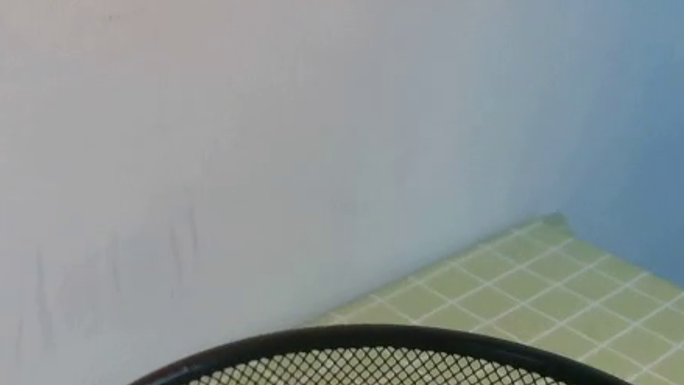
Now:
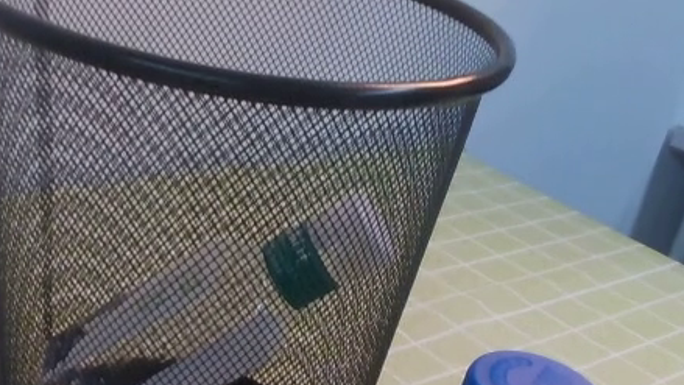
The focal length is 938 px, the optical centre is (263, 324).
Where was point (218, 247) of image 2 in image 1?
out of view
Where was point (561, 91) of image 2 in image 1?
[660, 143]
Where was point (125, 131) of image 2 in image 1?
out of view
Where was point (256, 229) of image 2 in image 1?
out of view
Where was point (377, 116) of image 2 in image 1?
out of view
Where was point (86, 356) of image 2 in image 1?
out of view
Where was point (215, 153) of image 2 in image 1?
out of view
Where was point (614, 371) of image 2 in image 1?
out of view
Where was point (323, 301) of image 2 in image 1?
out of view
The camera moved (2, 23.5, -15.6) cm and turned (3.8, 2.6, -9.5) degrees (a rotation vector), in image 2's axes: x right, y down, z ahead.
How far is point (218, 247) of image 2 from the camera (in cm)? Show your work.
In image 1: out of view, so can't triangulate
Depth by eye: about 35.3 cm
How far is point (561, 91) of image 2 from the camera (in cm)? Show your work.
In image 1: (660, 143)
Lens distortion: small
Corrected for the turn = (660, 143) rotated by (-3.8, -2.6, 9.5) degrees = (626, 272)
Parallax in y = 272 - 91 = 181 px
Pixels from centre = 272 - 324 = -52 px
Depth = (focal length * move down - pixels from centre * move ahead) / parallax = (938 * 23.5 - (-52) * (-15.6)) / 181 = (22043 - 811.2) / 181 = 21231.8 / 181 = 117.3 cm
